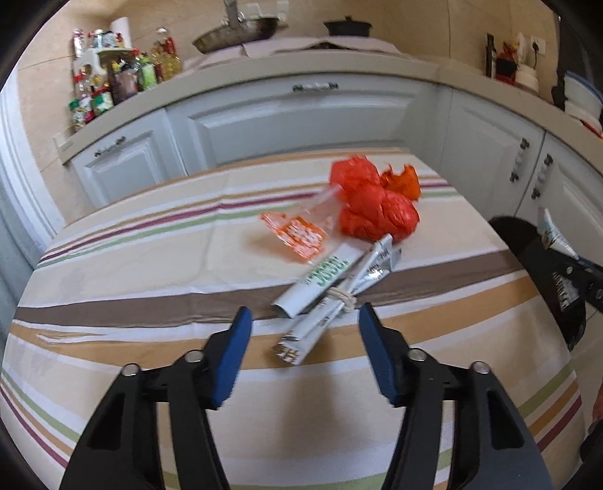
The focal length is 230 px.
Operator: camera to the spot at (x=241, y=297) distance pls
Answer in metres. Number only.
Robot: 0.163
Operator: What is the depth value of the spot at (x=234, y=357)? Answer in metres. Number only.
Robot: 0.085
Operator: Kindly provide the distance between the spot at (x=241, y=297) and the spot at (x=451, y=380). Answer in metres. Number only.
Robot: 0.143
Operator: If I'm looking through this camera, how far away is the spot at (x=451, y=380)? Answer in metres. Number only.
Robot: 0.062
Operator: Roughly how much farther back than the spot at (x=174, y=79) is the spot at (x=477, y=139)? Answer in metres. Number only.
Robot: 0.082
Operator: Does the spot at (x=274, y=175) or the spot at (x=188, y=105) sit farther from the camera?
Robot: spot at (x=188, y=105)
